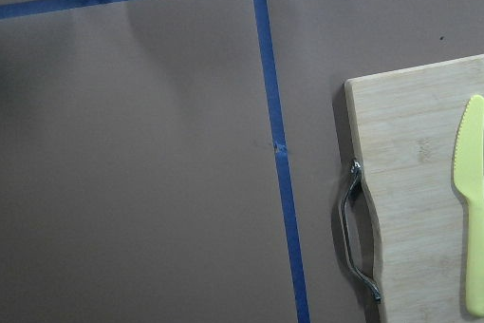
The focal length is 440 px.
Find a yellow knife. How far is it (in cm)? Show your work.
Pixel: (468, 162)
Edge pixels: (466, 104), (478, 316)
Size in pixels = √((478 - 466)² + (316 - 104)²) = 212 px
Real size ≈ 16.8 cm
Depth = focal length × real size / size in pixels = 440 × 16.8 / 212 = 34.9 cm
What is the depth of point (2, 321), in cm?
34.8
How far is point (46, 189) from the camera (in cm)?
34.2
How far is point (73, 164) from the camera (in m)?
0.342
